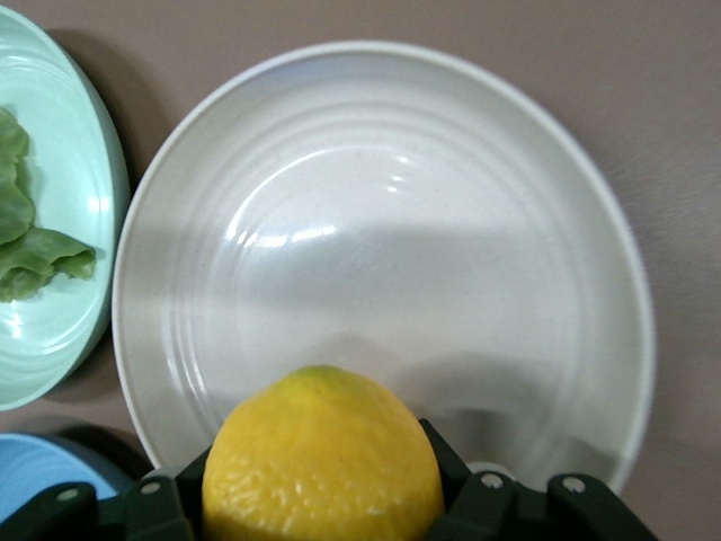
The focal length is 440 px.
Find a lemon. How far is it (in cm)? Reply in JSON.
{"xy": [321, 457], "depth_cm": 10.2}
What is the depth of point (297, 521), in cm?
9.4
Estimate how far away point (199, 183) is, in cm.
18.4
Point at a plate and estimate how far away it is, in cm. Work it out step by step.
Pixel: (366, 207)
Opposite edges: (119, 245), (644, 274)
Size in pixels = √((644 − 119)² + (274 − 245)²) = 526 px
Physical size ≈ 20.1 cm
Distance = focal length × physical size / size in pixels = 440 × 20.1 / 526 = 16.8 cm
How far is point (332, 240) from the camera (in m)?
0.18
